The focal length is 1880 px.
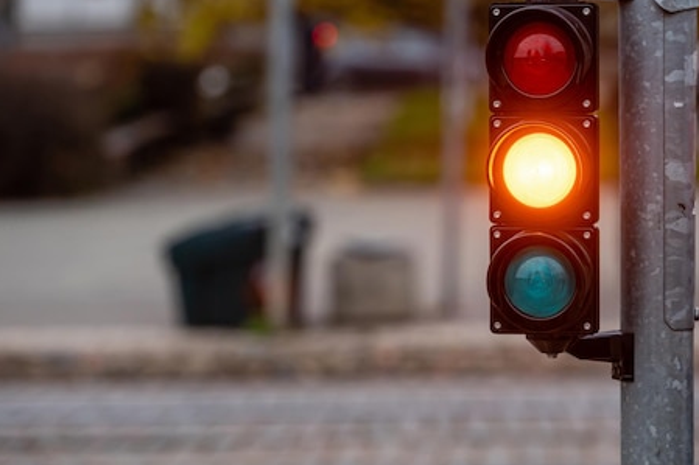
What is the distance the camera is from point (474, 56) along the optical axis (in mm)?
29298

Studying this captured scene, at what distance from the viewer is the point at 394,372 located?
1153 cm

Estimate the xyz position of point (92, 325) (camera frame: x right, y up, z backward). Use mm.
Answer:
(-1768, -643, -12978)

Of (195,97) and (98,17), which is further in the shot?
(98,17)

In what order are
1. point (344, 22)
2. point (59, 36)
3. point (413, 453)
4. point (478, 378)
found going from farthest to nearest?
1. point (59, 36)
2. point (344, 22)
3. point (478, 378)
4. point (413, 453)

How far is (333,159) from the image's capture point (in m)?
25.7

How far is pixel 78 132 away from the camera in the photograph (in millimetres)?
21754

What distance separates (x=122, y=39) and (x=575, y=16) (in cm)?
3465

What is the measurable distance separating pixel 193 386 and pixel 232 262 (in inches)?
42.4

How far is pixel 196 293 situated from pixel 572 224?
8.43 m

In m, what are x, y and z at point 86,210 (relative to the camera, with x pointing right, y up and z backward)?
(-2.82, 0.23, -20.25)

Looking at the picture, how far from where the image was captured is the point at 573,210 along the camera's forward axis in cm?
388

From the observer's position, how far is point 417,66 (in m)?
40.2

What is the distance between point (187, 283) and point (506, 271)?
8.35 m

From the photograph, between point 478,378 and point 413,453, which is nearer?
point 413,453

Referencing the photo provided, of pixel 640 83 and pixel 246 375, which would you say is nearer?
pixel 640 83

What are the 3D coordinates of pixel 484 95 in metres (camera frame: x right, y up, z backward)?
(2.03, 2.05, -28.03)

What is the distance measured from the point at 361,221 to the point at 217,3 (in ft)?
17.9

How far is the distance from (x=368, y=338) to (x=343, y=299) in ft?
2.35

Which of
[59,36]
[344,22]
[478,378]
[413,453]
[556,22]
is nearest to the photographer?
[556,22]

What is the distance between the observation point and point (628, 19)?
3.95m

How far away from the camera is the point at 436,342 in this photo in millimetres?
11467

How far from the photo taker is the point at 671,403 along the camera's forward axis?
3.97 m
